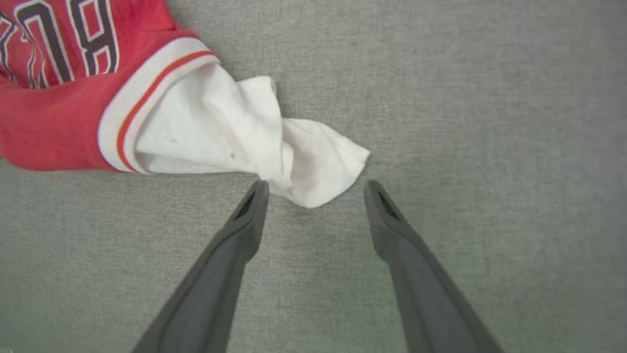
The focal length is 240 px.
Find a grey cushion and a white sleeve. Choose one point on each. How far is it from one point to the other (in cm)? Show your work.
Grey cushion: at (473, 87), depth ≈ 12.5 cm
White sleeve: at (216, 130), depth ≈ 12.2 cm
Difference in the image plane ≈ 13.7 cm
Depth difference = 12.5 − 12.2 = 0.3 cm
Total distance = √(difference in the image plane² + depth difference²) = √(13.7² + 0.3²) = 13.7 cm
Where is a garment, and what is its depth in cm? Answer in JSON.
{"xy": [125, 102], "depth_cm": 11.0}
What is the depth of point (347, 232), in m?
0.13
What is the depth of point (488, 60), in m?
0.13
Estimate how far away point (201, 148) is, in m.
0.12
